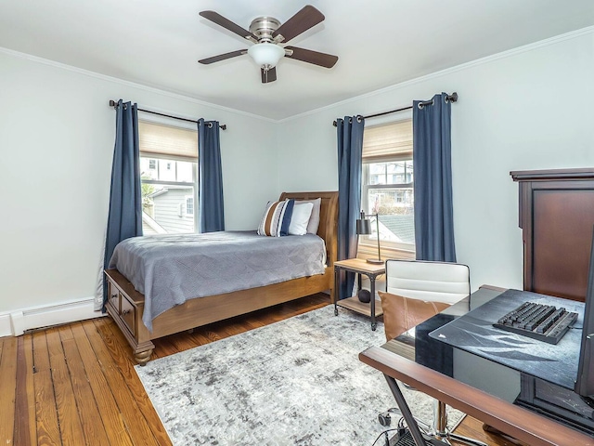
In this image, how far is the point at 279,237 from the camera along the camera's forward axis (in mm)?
3438

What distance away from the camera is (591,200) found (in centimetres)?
145

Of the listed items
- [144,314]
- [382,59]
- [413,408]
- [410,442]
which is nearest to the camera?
[410,442]

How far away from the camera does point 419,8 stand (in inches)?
79.3

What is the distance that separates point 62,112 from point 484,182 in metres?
4.01

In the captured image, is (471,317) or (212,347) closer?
(471,317)

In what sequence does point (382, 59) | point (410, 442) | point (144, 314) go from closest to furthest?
point (410, 442), point (144, 314), point (382, 59)

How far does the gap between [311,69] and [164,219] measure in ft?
7.98

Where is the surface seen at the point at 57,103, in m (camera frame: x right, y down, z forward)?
(-2.29, -1.14, 2.93)

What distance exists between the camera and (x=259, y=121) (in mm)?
4605

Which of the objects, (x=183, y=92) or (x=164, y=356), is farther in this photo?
(x=183, y=92)

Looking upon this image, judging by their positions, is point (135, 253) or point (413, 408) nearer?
point (413, 408)

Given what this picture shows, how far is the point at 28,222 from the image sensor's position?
281 centimetres

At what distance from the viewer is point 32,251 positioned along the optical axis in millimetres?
2852

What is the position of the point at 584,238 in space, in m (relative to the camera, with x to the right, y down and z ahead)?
(1.39, 0.07, 1.48)

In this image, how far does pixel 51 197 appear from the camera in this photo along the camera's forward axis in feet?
9.59

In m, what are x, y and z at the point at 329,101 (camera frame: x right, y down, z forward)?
(0.41, -1.54, 3.90)

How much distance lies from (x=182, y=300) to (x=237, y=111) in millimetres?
2911

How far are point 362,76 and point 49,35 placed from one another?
8.85ft

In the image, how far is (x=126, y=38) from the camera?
7.85ft

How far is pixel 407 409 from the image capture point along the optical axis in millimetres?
877

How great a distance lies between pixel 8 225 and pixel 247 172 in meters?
2.65

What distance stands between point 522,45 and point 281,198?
312 centimetres
